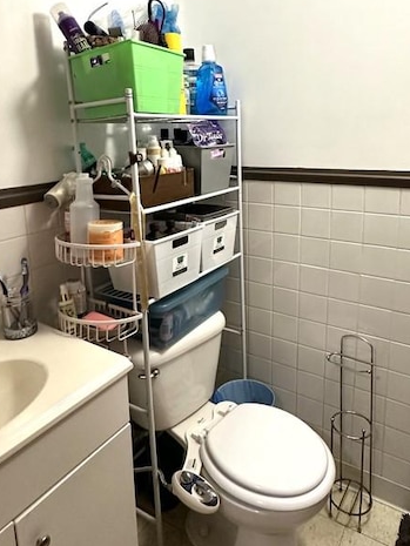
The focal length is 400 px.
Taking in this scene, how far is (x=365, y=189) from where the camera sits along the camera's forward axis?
1325mm

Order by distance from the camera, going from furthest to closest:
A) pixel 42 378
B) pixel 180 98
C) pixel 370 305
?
pixel 370 305
pixel 180 98
pixel 42 378

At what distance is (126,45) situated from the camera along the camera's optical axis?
961 millimetres

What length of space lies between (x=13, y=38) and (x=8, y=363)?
0.88m

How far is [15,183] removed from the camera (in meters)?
1.15

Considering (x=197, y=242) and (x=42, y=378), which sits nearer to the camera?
(x=42, y=378)

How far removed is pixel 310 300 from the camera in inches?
61.5

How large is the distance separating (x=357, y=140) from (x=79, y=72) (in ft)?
3.05

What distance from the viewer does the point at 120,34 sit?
104cm

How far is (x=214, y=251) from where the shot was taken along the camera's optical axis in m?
1.42

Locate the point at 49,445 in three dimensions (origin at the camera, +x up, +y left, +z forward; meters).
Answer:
(-0.33, 0.31, 0.87)

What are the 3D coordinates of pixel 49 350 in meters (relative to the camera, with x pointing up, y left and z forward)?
(-0.18, 0.40, 1.08)

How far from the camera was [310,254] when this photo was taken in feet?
4.95

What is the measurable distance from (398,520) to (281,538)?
52 cm

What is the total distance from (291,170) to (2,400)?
1.15m

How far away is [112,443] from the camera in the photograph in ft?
3.39

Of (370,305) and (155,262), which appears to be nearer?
(155,262)

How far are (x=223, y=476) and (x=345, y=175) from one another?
3.29 feet

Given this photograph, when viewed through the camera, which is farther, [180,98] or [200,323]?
[200,323]

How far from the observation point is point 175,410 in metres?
1.42

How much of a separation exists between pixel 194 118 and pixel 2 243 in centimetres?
71

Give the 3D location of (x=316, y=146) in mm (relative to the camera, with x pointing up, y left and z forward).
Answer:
(471, -407, 1383)

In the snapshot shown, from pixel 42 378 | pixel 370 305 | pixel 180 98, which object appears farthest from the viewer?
pixel 370 305
